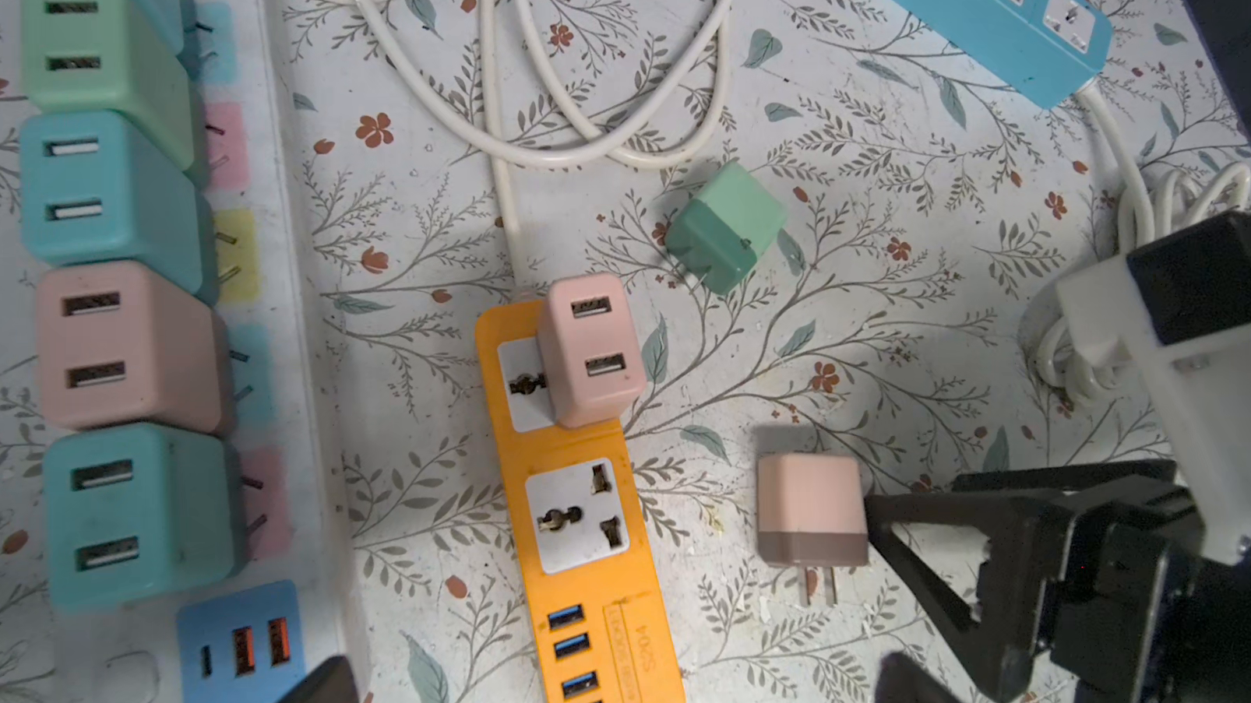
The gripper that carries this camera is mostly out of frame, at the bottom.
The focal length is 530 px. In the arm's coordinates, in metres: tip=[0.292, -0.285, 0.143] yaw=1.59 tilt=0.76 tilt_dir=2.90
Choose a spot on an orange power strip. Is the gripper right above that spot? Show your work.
Orange power strip: pixel (579, 532)
Going straight down, the gripper lands at: (549, 610)
Gap right in the image ≈ 0.009 m
Gap up in the image ≈ 0.025 m
Image right, in the arm's axes = (cos(yaw), sin(yaw)) = (cos(1.59), sin(1.59)) = (-0.019, 1.000)
Image up, in the arm's axes = (-sin(yaw), cos(yaw)) = (-1.000, -0.019)
Move = gap right × image right + gap up × image up = 0.009 × (-0.019, 1.000) + 0.025 × (-1.000, -0.019) = (-0.025, 0.009) m
Target = tip + move = (0.292, -0.285) + (-0.025, 0.009) = (0.267, -0.276) m
Length of the move = √((-0.025)² + 0.009²) = 0.027 m
Lined up (within 0.02 m)? 0.027 ≥ 0.02, so no
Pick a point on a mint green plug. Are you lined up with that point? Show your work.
Mint green plug: pixel (729, 232)
Going straight down, the gripper lands at: (549, 610)
Gap right in the image ≈ 0.079 m
Gap up in the image ≈ 0.150 m
Image right, in the arm's axes = (cos(yaw), sin(yaw)) = (cos(1.59), sin(1.59)) = (-0.019, 1.000)
Image up, in the arm's axes = (-sin(yaw), cos(yaw)) = (-1.000, -0.019)
Move = gap right × image right + gap up × image up = 0.079 × (-0.019, 1.000) + 0.150 × (-1.000, -0.019) = (-0.152, 0.076) m
Target = tip + move = (0.292, -0.285) + (-0.152, 0.076) = (0.140, -0.209) m
Length of the move = √((-0.152)² + 0.076²) = 0.170 m
Lined up (within 0.02 m)? 0.170 ≥ 0.02, so no
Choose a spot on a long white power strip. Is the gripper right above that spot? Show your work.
Long white power strip: pixel (275, 162)
Going straight down, the gripper lands at: (549, 610)
Gap right in the image ≈ -0.109 m
Gap up in the image ≈ 0.153 m
Image right, in the arm's axes = (cos(yaw), sin(yaw)) = (cos(1.59), sin(1.59)) = (-0.019, 1.000)
Image up, in the arm's axes = (-sin(yaw), cos(yaw)) = (-1.000, -0.019)
Move = gap right × image right + gap up × image up = -0.109 × (-0.019, 1.000) + 0.153 × (-1.000, -0.019) = (-0.151, -0.112) m
Target = tip + move = (0.292, -0.285) + (-0.151, -0.112) = (0.141, -0.397) m
Length of the move = √((-0.151)² + (-0.112)²) = 0.188 m
Lined up (within 0.02 m)? 0.188 ≥ 0.02, so no
